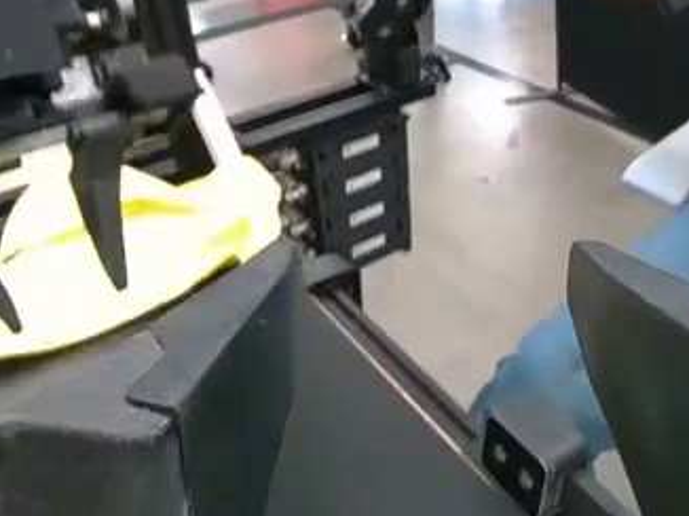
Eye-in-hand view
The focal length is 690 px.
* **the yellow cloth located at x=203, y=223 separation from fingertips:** 42 cm
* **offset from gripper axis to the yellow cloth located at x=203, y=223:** 14 cm left and 16 cm down
